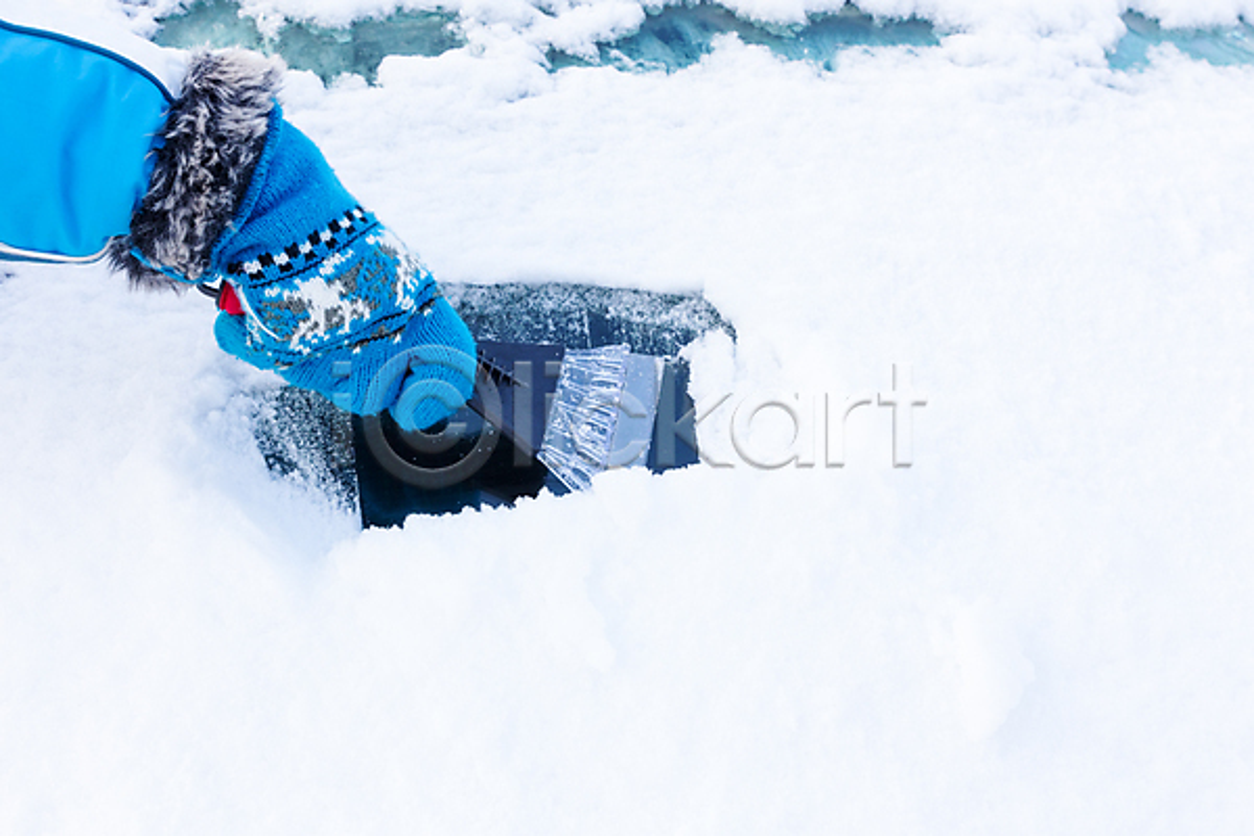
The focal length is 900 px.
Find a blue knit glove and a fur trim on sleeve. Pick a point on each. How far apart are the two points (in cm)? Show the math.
Blue knit glove: pixel (297, 253), depth ≈ 45.7 cm
Fur trim on sleeve: pixel (201, 166), depth ≈ 42.3 cm
Difference in the image plane ≈ 4.8 cm
Depth difference = 45.7 - 42.3 = 3.4 cm
Total distance = √(difference in the image plane² + depth difference²) = √(4.8² + 3.4²) = 5.9 cm
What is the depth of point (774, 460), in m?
0.596
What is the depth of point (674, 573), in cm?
53.7
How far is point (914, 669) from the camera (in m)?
0.505
